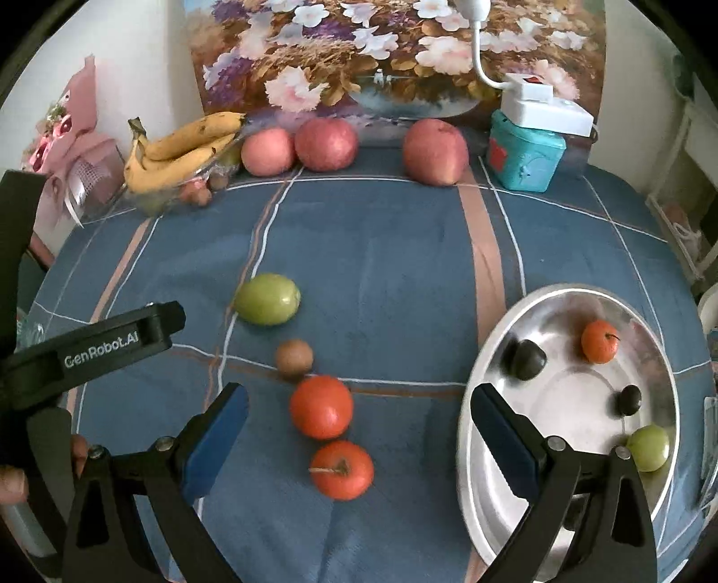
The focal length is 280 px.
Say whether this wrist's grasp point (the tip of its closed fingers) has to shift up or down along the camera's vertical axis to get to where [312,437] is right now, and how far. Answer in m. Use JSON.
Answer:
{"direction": "down", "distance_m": 0.038}

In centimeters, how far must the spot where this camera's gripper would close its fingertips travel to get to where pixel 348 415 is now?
3.4

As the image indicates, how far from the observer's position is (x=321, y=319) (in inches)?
7.96

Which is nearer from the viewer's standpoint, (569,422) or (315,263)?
(569,422)

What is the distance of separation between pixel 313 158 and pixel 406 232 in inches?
5.81

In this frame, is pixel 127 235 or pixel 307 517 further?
pixel 127 235

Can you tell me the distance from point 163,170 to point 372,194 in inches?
10.61

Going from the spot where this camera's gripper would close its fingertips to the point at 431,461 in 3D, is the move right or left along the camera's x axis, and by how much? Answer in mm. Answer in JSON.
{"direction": "right", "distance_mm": 45}

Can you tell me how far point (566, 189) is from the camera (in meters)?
0.27

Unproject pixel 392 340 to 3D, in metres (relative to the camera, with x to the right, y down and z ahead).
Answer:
(0.024, 0.023, 0.190)

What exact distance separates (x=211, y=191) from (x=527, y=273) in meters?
0.37

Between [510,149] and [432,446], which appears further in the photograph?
[510,149]

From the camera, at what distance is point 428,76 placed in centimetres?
23.9

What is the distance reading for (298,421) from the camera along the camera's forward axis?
5.66 inches

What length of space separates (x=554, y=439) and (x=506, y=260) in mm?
180

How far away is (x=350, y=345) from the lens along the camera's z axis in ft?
0.63

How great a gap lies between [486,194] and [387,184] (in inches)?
4.32

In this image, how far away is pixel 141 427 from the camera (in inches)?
6.43

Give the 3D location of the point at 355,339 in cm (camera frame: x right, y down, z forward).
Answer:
(-0.2, 2.2, 19.3)

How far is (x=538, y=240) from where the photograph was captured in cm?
22.2

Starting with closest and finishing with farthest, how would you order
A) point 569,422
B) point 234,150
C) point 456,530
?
point 456,530 → point 569,422 → point 234,150

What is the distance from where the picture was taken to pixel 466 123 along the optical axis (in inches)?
11.02

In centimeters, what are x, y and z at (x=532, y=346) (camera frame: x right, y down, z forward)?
(11.7, 2.6, 15.8)

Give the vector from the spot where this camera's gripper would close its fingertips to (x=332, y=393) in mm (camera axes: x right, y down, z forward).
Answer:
(-15, 11, 18)

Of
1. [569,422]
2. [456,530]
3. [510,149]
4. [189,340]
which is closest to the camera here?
[456,530]

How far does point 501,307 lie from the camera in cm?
19.3

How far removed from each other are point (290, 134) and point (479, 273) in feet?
0.90
